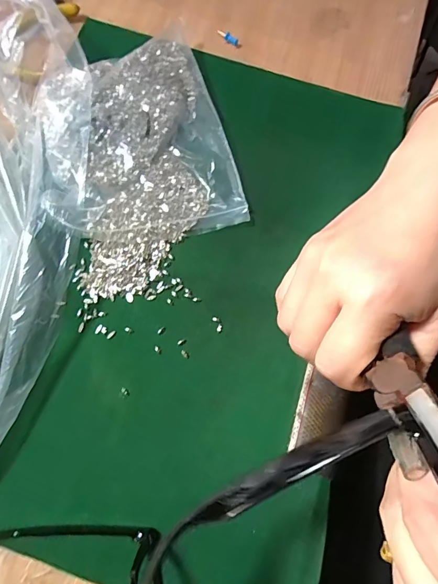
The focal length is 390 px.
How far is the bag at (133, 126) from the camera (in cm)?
31.6
